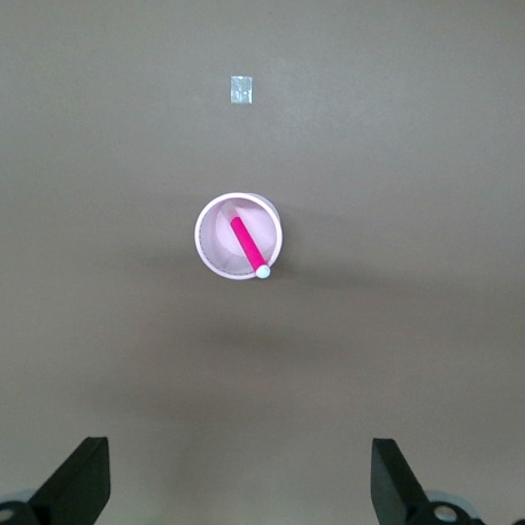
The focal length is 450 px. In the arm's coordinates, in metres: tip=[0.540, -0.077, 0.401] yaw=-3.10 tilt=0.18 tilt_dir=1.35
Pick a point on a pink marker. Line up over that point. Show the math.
Pink marker: at (245, 238)
Going straight down, the gripper lands at: (273, 261)
Offset right in the picture ≈ -0.031 m
Offset up in the picture ≈ 0.021 m
Picture right, in the arm's axes = (cos(yaw), sin(yaw)) = (cos(-3.10), sin(-3.10)) = (-0.999, -0.042)
Picture up, in the arm's axes = (-sin(yaw), cos(yaw)) = (0.042, -0.999)
Move = offset right × picture right + offset up × picture up = -0.031 × (-0.999, -0.042) + 0.021 × (0.042, -0.999) = (0.032, -0.020) m
New position = tip + move = (0.540, -0.077) + (0.032, -0.020) = (0.572, -0.097) m
Distance to move = √(0.032² + (-0.020)²) = 0.038 m
Lined up before the move (within 0.02 m)? 0.038 ≥ 0.02, so no
